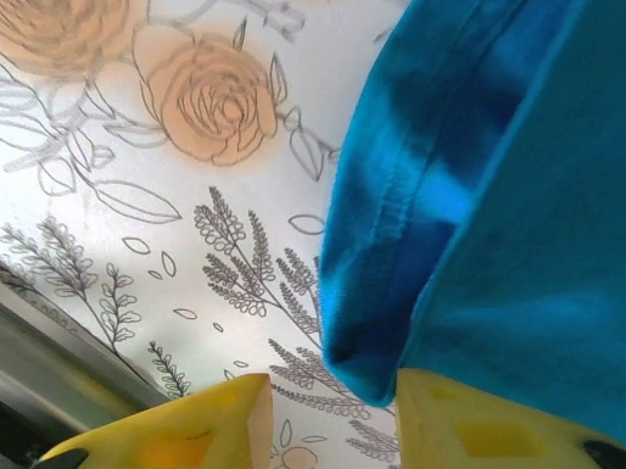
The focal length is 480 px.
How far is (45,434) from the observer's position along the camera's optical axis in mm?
143

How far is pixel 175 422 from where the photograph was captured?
73mm

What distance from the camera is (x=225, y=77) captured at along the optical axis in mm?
100

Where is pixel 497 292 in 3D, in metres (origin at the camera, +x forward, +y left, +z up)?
(0.106, -0.041, -0.013)

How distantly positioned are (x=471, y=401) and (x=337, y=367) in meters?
0.040

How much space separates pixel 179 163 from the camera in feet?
0.354

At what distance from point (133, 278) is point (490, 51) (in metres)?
0.097

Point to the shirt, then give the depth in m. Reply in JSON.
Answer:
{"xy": [541, 172], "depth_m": 0.095}

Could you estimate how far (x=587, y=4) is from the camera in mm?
84

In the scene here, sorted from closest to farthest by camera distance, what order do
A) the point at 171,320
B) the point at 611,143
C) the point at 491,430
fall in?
the point at 491,430 < the point at 611,143 < the point at 171,320

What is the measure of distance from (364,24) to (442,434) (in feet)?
0.251

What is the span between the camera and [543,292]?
10.5 cm

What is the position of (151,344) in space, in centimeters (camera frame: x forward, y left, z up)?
(12.7, 4.3, -2.9)

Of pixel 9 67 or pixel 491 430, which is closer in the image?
pixel 491 430

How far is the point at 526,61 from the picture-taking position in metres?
0.091

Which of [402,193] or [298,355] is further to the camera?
[298,355]

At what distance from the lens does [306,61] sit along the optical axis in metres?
0.098
